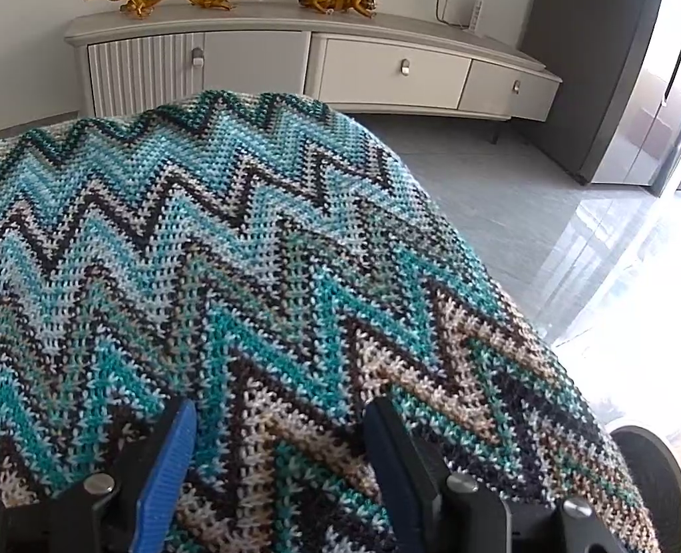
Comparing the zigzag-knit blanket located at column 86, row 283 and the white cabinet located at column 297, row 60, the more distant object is the white cabinet.
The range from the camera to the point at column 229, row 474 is 10.4 centimetres.
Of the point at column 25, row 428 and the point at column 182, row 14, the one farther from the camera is the point at column 182, row 14.
